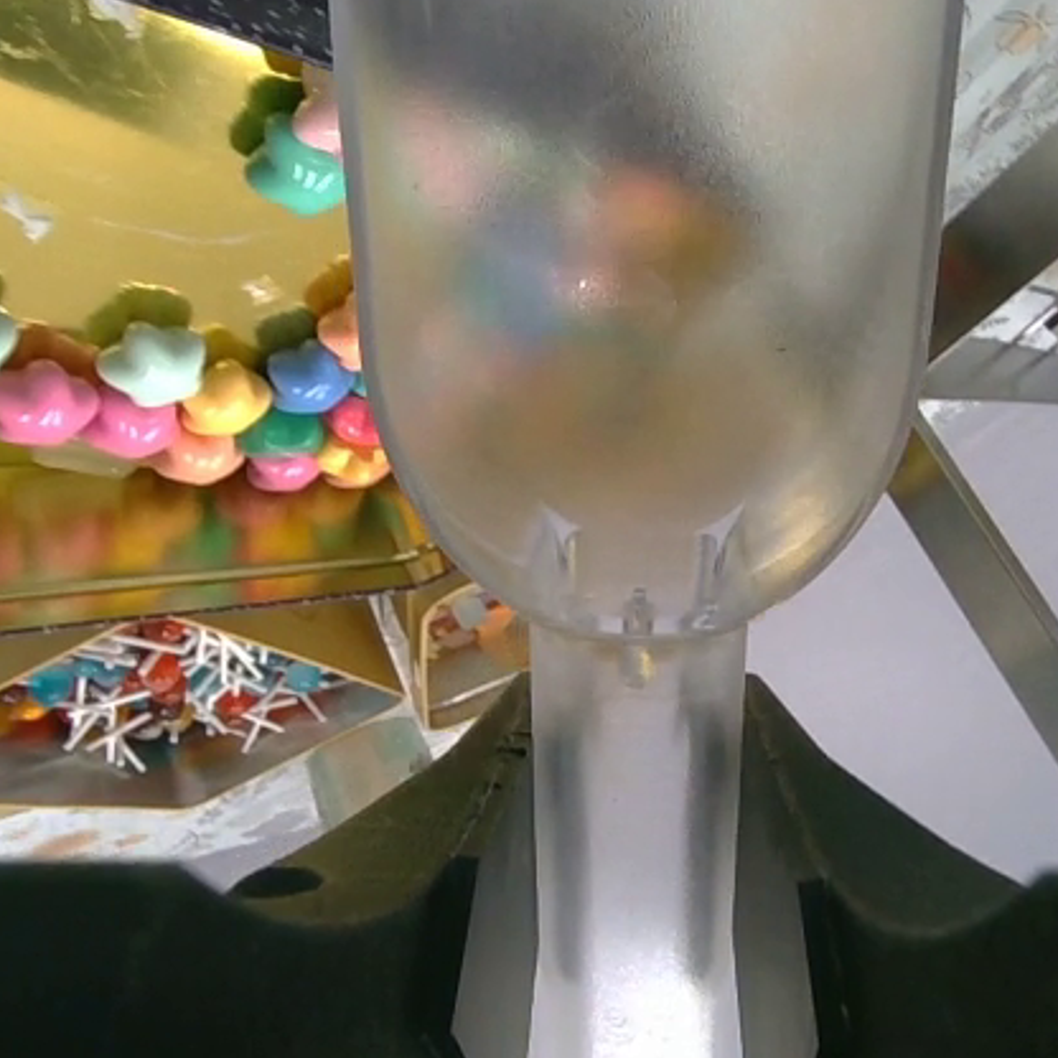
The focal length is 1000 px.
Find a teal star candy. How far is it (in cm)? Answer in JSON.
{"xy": [153, 364], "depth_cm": 22.9}
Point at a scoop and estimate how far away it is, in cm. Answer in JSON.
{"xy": [647, 146], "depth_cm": 8.4}
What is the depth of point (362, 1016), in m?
0.063
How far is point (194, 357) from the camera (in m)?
0.236
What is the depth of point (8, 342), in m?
0.206
